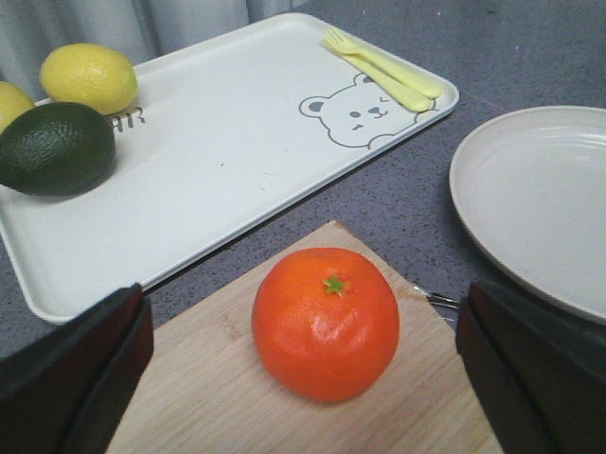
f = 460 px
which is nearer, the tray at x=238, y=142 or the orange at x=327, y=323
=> The orange.
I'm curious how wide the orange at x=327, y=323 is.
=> 6.9 cm.
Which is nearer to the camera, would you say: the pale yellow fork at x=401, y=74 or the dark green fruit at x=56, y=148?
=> The dark green fruit.
